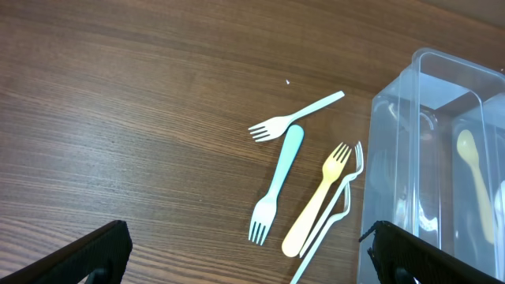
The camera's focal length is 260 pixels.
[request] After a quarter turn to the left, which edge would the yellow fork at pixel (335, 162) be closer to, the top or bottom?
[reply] Top.
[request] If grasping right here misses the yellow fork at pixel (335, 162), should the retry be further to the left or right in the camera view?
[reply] Right.
